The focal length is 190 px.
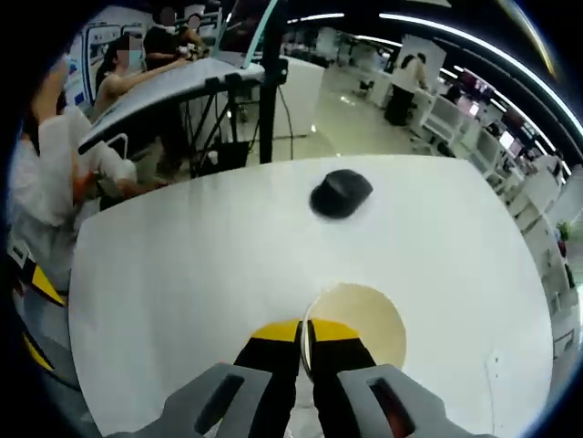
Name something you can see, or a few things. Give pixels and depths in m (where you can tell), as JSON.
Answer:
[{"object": "desk", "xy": [173, 83]}, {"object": "paper cup", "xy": [364, 323], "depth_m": 0.107}, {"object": "mouse", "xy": [341, 193], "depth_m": 0.232}]

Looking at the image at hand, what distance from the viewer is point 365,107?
2.809 m

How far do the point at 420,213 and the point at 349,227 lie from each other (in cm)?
15.0

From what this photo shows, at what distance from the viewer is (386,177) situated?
0.326 meters

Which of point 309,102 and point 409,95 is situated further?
point 409,95

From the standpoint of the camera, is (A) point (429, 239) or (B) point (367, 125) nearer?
(A) point (429, 239)

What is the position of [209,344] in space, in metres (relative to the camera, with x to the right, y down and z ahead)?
(-0.086, 0.110, 0.143)

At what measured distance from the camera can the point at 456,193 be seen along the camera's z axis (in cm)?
36.0

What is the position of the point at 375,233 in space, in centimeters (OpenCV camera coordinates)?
(10.1, 0.7, 24.6)

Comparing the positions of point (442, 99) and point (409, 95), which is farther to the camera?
point (409, 95)

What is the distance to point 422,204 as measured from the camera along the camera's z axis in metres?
0.301

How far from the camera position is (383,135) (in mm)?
2156

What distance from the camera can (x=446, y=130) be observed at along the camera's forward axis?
1699 mm

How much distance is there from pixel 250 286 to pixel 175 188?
193 millimetres

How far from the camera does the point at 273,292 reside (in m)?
0.184

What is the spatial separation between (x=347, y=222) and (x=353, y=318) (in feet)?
0.514

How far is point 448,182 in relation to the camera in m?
0.383
